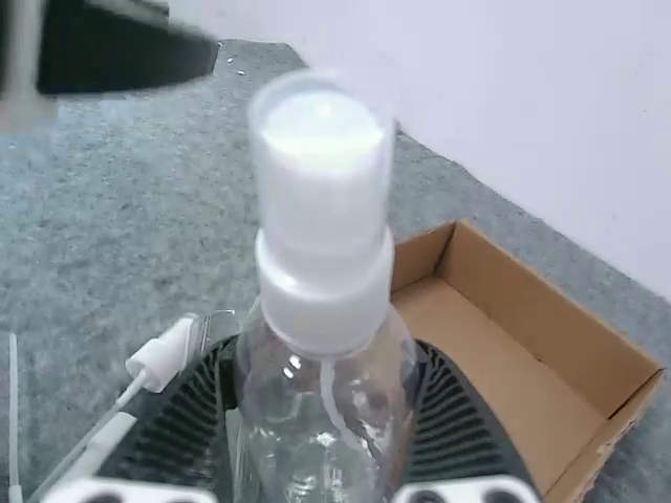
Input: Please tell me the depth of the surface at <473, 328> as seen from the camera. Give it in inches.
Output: ~13.0 in
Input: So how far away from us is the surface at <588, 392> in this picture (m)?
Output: ~0.299 m
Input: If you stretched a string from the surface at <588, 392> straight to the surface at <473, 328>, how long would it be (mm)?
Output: ~79 mm
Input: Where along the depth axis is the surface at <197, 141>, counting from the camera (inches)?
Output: ~16.8 in
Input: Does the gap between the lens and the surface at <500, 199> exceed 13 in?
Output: Yes
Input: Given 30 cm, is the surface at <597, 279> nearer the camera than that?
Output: No
